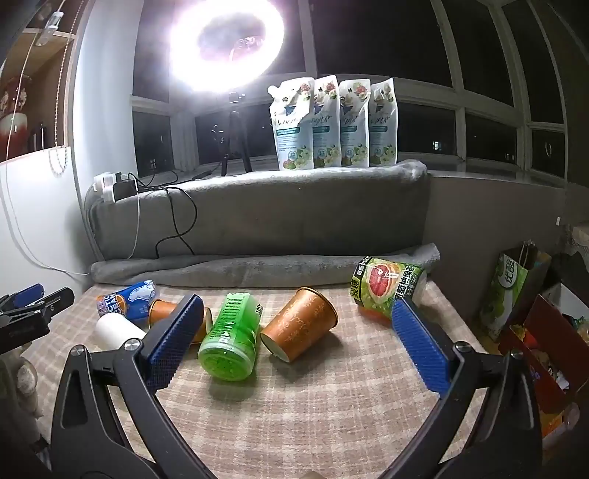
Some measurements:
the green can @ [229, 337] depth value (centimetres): 22.4
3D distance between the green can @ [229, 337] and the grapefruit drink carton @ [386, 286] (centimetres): 20.5
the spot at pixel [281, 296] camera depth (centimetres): 38.9
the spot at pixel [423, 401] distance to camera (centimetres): 16.5
